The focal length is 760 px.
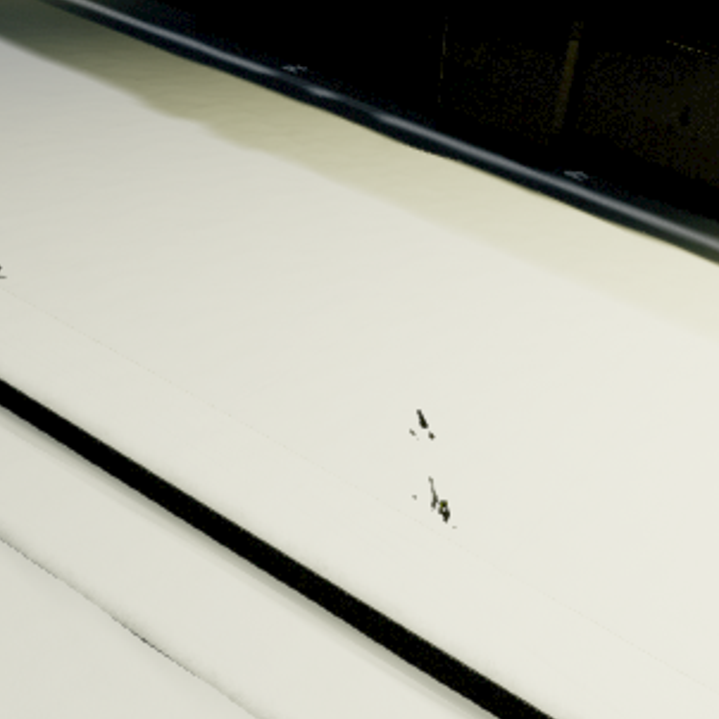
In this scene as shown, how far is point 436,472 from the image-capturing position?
2817 millimetres

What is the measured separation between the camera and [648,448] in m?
2.98

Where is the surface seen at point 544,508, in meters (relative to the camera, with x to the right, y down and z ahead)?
(0.67, 0.54, 2.67)

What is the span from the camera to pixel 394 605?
7.46ft

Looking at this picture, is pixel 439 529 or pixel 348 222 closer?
pixel 439 529

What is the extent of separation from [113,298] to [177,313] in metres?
0.30

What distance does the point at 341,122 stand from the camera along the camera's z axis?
5828 millimetres

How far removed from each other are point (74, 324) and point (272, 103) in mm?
3078

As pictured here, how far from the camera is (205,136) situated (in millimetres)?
5383

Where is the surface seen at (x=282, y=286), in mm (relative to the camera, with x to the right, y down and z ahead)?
(-338, -318, 3870)

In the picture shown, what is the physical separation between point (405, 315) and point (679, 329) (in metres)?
1.42

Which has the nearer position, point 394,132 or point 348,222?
point 348,222

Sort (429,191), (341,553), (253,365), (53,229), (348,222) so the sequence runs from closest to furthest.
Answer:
(341,553)
(253,365)
(53,229)
(348,222)
(429,191)

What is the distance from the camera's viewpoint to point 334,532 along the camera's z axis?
251 cm

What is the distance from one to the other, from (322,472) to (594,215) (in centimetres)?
301

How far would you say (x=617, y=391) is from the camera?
131 inches

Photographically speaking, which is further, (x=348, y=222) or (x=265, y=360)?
(x=348, y=222)

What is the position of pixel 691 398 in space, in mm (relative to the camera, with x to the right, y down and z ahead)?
(1516, 170, 3303)

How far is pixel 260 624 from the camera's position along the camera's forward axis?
2.45 meters

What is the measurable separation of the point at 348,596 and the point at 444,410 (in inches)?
39.8

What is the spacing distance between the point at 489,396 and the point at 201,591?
4.64 ft

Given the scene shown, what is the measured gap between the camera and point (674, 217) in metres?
5.01

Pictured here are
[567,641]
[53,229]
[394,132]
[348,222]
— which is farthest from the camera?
[394,132]
